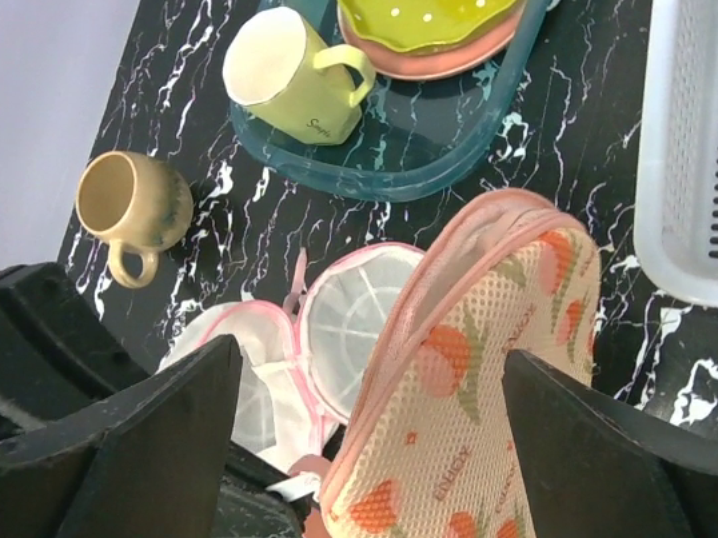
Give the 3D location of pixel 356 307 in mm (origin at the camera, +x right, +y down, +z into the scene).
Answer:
(-2, 34, 458)

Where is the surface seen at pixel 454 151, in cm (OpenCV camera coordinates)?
(6.6, -8.1, 36.4)

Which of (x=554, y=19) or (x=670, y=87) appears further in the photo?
(x=554, y=19)

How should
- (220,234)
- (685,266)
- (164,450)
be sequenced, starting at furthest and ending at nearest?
(220,234) → (685,266) → (164,450)

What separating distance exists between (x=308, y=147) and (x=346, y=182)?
0.11 metres

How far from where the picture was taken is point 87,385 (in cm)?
16.3

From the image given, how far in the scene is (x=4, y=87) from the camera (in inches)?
25.02

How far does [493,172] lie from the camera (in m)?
0.44

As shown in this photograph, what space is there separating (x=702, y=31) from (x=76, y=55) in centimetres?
70.3

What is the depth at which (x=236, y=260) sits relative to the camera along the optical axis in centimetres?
54.0

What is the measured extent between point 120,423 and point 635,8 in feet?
1.55

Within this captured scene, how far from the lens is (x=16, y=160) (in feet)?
2.16

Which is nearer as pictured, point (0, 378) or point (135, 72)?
point (0, 378)

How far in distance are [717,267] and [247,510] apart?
33.9 cm

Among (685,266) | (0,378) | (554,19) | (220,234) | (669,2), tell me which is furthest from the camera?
(220,234)

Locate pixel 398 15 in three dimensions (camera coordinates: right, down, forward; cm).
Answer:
(3.6, -22.9, 48.1)

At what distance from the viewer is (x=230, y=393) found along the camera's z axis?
0.14 metres

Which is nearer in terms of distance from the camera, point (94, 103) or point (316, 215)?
point (316, 215)

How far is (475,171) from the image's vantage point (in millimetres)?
443

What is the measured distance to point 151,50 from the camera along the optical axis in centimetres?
66.9

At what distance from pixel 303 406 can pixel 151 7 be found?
0.56m

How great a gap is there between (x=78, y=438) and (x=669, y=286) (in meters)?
0.28

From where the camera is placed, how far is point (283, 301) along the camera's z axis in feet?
1.65
